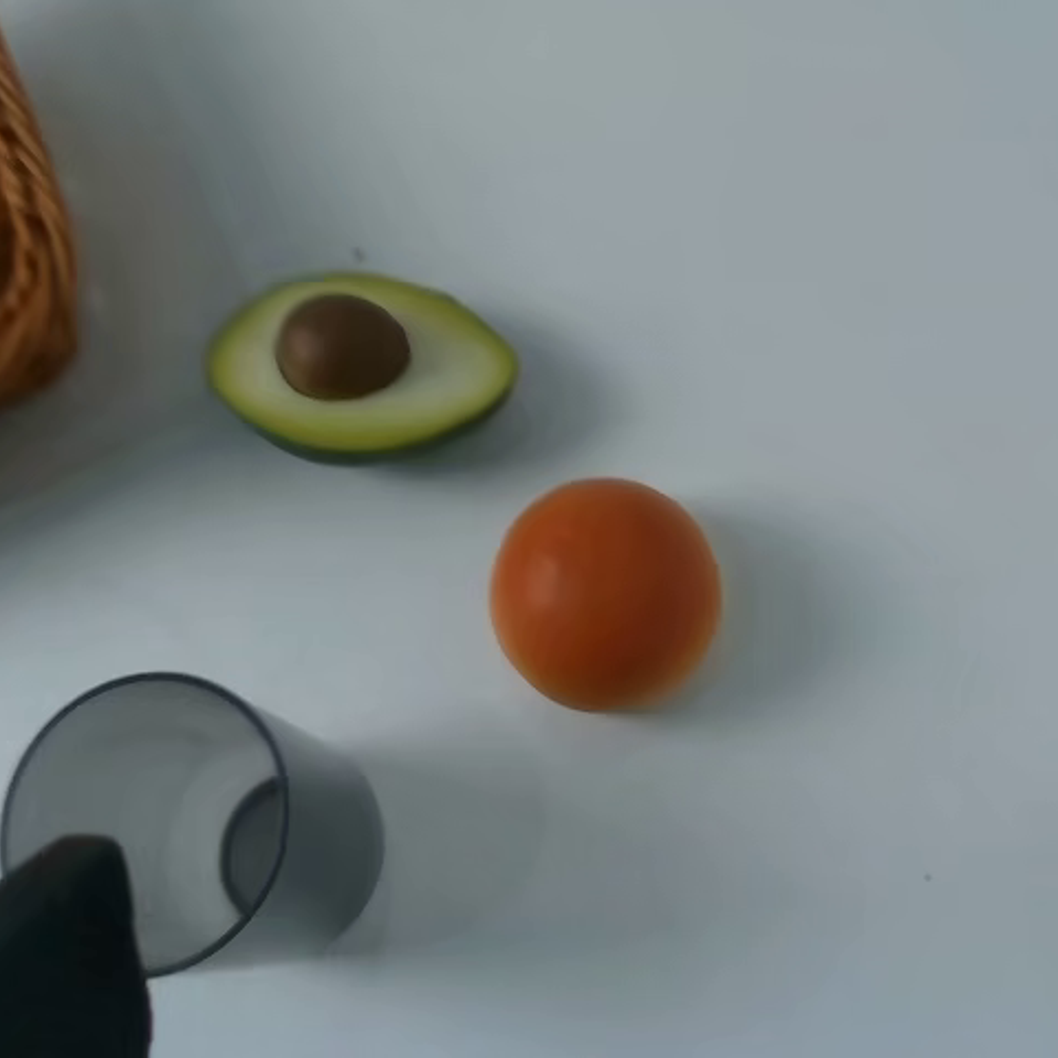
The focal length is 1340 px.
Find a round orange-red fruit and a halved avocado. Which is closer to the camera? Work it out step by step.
Round orange-red fruit: at (607, 594), depth ≈ 36.0 cm
Halved avocado: at (360, 369), depth ≈ 40.0 cm
Depths: 36.0 < 40.0
Answer: round orange-red fruit
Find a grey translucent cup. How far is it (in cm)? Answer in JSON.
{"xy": [186, 818], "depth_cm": 39.1}
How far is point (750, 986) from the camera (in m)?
0.379
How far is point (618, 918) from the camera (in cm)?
38.8
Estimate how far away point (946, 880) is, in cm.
38.2
